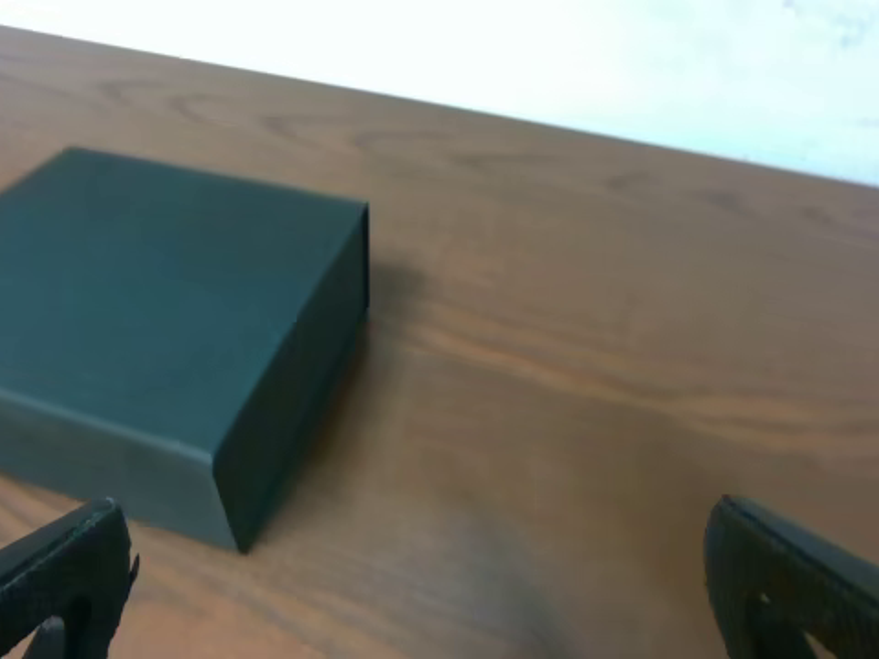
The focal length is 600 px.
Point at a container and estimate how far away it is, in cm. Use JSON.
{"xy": [103, 348], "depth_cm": 25.4}
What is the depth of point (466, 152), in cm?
55.9
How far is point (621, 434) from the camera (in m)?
0.34
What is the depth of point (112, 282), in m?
0.28
